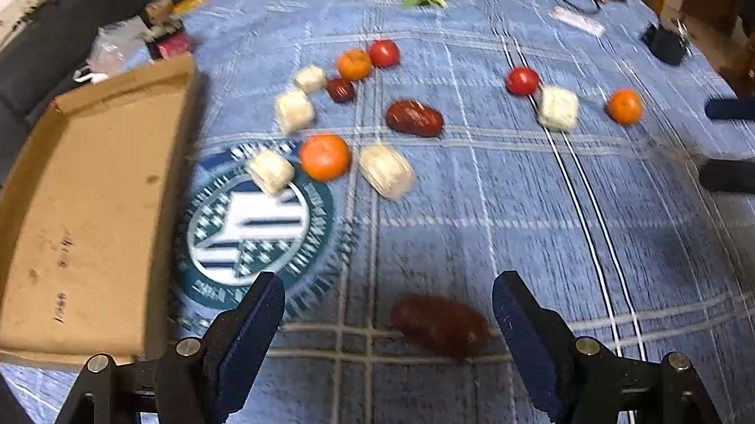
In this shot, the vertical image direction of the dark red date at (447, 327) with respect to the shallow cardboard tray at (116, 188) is down.
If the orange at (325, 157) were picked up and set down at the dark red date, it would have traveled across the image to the right.
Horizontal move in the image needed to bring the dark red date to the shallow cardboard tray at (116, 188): left.
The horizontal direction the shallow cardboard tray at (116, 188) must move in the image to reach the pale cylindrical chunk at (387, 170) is right.
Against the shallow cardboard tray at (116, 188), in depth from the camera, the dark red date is closer.
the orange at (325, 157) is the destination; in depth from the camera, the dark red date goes farther
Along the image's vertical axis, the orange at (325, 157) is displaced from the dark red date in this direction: up.
